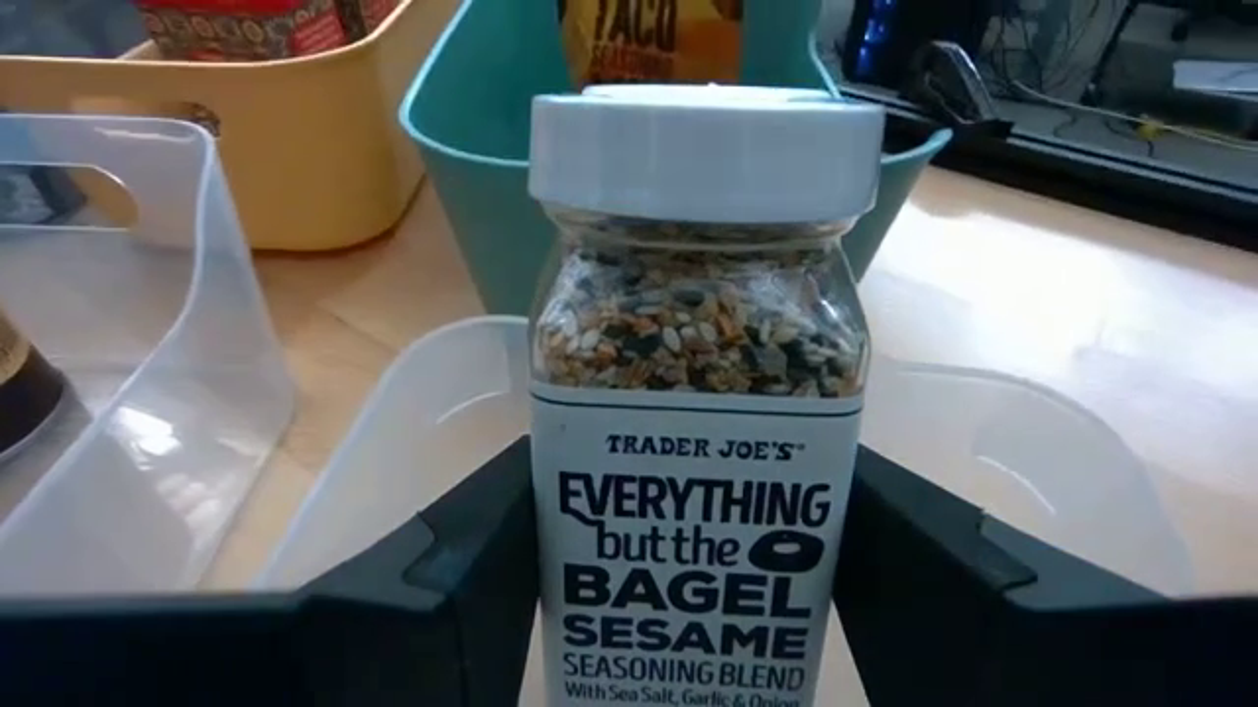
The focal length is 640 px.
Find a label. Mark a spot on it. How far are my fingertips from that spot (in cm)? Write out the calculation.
Where the fingertips would meet: pixel (689, 459), depth ≈ 10.9 cm
Label: pixel (692, 482), depth ≈ 7.6 cm
Ahead = object depth - fingertip depth = 7.6 - 10.9 = -3.3 cm
Right of the fingertips ≈ -0.3 cm
Down from the fingertips ≈ -0.3 cm
Total distance = sqrt(ahead^2 + right^2 + down^2) = sqrt((-3.3)^2 + (-0.3)^2 + (-0.3)^2) = 3.3 cm
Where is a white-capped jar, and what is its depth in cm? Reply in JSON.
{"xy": [704, 183], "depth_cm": 6.5}
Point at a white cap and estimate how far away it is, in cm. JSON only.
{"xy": [671, 154], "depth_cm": 6.5}
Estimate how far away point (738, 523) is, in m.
0.078
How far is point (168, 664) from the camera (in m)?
0.035
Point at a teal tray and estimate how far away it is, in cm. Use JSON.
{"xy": [496, 65], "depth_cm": 25.9}
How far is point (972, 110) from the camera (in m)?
0.298
